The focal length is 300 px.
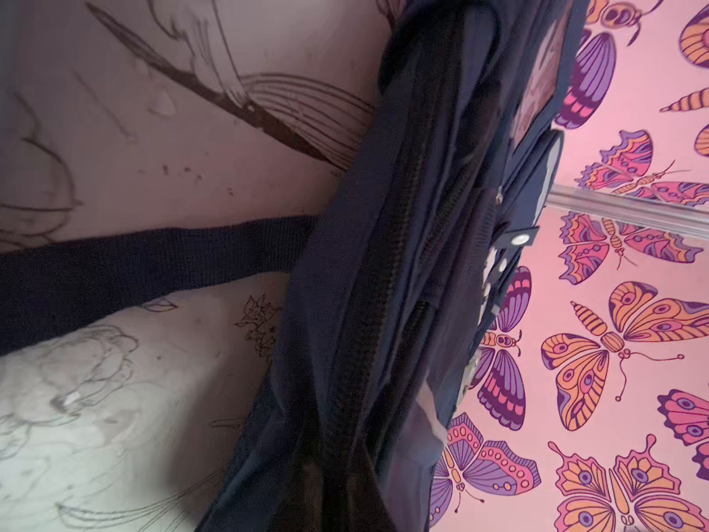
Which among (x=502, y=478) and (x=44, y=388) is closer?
(x=44, y=388)

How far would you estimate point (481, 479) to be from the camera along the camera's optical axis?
0.65 meters

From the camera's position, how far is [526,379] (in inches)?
26.23

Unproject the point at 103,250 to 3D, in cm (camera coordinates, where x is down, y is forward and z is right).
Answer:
(-0.4, 8.2, -7.5)

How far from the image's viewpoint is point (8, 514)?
84mm

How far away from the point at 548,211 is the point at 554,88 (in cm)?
58.6

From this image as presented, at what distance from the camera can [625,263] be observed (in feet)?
2.17

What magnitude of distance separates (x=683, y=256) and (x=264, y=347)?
0.83m

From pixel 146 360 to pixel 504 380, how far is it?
72.9 cm

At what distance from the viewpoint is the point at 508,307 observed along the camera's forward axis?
72.1cm

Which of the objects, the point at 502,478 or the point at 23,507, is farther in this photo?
the point at 502,478

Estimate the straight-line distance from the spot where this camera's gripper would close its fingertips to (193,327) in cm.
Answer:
6.6

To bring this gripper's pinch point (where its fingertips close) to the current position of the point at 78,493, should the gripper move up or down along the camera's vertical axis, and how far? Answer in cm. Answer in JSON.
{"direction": "down", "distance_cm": 2.7}

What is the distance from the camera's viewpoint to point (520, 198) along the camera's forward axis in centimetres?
29.0

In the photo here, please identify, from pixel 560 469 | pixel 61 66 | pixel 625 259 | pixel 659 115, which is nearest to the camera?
pixel 61 66

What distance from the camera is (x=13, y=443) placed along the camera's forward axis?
0.261 ft

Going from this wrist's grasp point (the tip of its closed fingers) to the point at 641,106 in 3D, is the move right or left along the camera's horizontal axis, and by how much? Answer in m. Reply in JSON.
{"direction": "right", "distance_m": 0.436}

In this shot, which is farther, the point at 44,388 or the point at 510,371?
the point at 510,371

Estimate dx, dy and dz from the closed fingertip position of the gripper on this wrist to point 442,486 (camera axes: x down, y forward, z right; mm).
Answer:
(394, 573, 194)

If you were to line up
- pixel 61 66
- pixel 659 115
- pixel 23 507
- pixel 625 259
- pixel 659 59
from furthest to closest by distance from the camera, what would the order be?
pixel 625 259 → pixel 659 115 → pixel 659 59 → pixel 23 507 → pixel 61 66

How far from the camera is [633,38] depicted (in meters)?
0.41

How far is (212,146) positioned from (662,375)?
807mm

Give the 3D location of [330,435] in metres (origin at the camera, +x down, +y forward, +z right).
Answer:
(0.042, 0.080, -0.007)

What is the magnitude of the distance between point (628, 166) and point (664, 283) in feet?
0.73

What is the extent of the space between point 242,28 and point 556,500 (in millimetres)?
804

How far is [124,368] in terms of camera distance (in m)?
0.10

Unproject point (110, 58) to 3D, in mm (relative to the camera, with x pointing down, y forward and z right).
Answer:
(-50, 71, -63)
